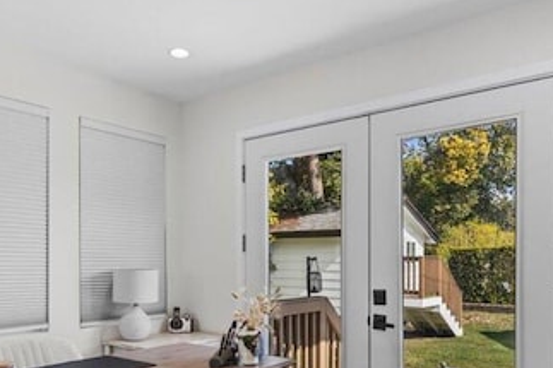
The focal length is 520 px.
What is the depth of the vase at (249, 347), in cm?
251.4
